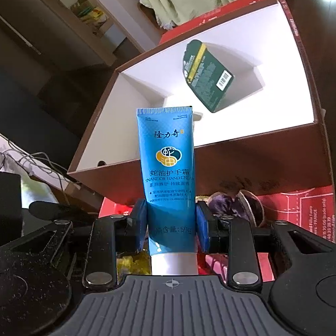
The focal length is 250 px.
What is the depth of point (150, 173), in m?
0.114
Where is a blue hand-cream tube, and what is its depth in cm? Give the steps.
Location: (168, 169)
Edges: (144, 192), (195, 190)
Span in pixels = √((195 - 144)² + (192 - 190)²) = 51 px
Real span ≈ 2.4 cm
Distance = focal length × real span / span in pixels = 250 × 2.4 / 51 = 11.8 cm
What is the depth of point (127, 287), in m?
0.055
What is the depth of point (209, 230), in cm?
9.6
